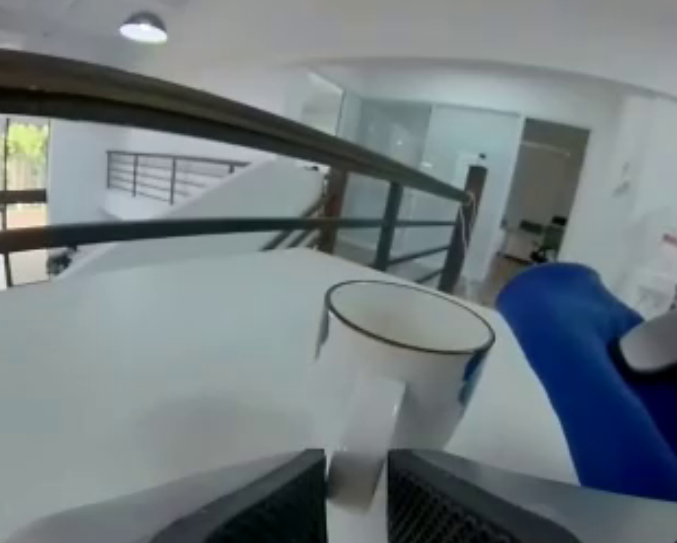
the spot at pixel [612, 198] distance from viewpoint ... 109 in
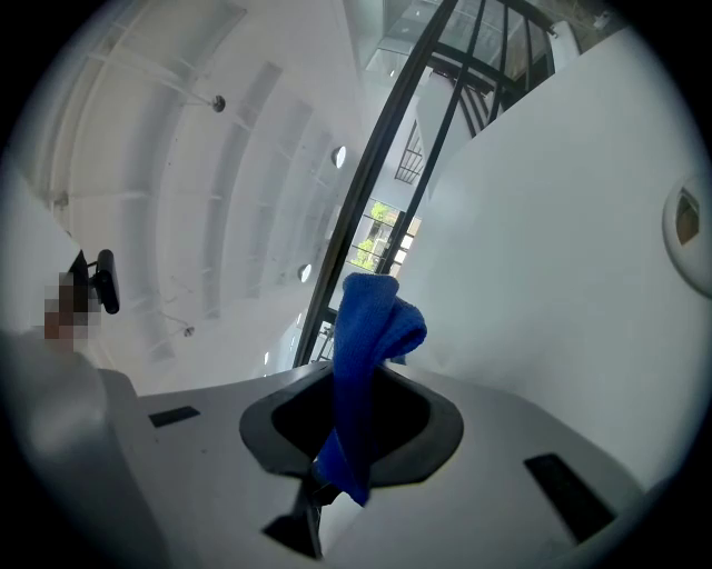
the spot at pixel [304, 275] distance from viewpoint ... 175 in
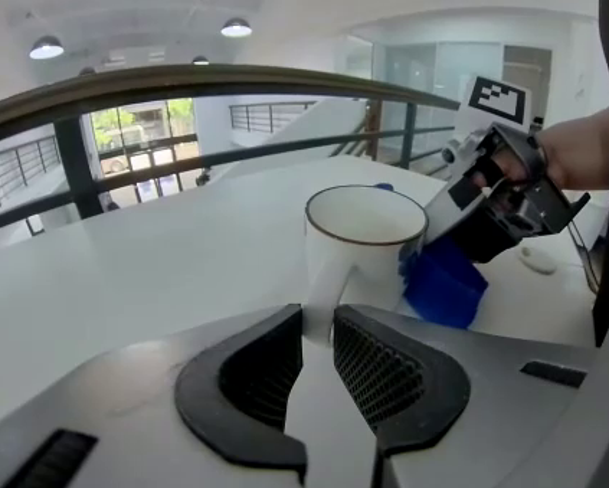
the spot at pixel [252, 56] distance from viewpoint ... 167 in
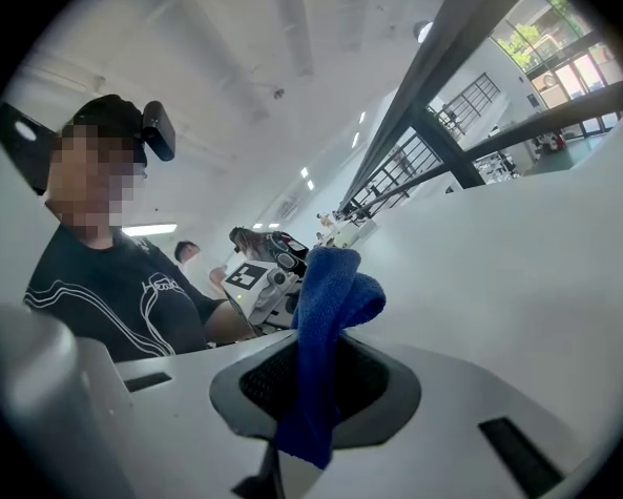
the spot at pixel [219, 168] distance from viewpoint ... 122 in
